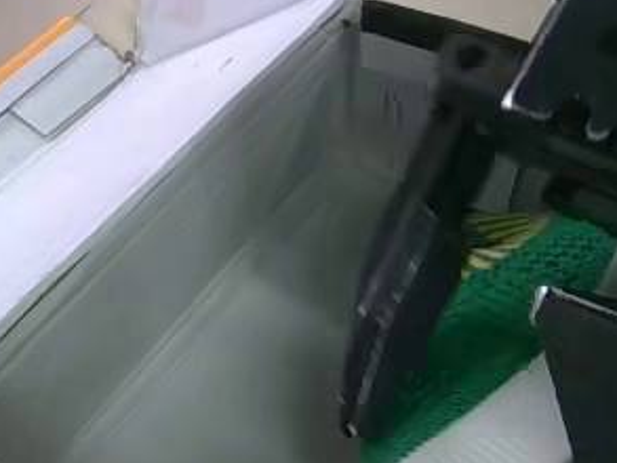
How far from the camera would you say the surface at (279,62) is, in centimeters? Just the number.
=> 25
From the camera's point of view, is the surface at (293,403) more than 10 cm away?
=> yes
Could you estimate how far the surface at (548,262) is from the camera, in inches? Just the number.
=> 8
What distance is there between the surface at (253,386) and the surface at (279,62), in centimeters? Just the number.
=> 10
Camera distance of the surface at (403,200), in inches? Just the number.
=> 7
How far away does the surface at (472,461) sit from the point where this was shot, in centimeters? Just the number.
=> 17
